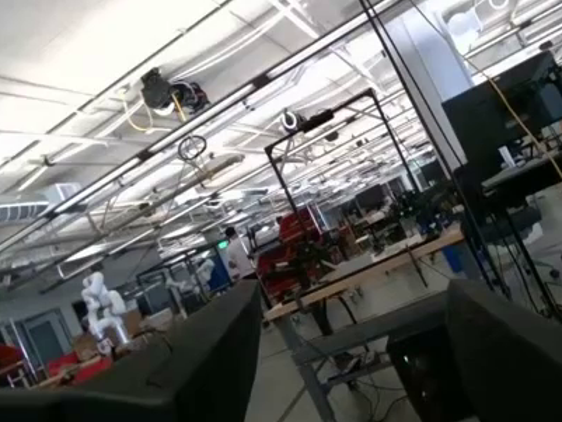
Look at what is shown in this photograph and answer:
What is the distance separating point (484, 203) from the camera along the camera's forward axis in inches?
98.14

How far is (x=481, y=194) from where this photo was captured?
2480 mm

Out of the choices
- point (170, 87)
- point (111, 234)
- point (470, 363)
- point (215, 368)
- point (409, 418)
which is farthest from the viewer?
point (111, 234)

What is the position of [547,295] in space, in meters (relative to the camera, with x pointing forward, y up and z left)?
(2.488, -0.484, -1.535)

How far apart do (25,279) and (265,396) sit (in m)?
3.029

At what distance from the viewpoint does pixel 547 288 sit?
8.378 ft

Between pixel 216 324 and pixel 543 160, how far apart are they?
8.362 feet

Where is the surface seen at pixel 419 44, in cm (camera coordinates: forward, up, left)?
(385.6, 144.2, -120.5)

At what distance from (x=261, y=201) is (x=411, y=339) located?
276.5 cm

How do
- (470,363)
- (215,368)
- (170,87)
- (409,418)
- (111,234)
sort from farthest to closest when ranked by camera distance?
(111,234), (170,87), (409,418), (470,363), (215,368)

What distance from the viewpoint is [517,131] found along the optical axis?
7.813ft

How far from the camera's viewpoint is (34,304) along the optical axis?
16.700 feet

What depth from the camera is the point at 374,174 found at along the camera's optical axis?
161.79 inches

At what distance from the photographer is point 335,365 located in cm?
277.7

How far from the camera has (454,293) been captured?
0.098 m

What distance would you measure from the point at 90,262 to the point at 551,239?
4.537 metres

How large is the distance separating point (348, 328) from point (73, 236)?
12.381ft

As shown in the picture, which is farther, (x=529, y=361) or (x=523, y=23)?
(x=523, y=23)

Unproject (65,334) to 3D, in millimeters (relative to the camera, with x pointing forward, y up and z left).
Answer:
(5104, -1368, 2379)

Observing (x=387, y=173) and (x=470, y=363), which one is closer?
(x=470, y=363)

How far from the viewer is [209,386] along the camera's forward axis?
6.6 cm

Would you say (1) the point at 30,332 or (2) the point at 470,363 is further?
(1) the point at 30,332

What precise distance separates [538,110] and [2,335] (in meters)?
5.473
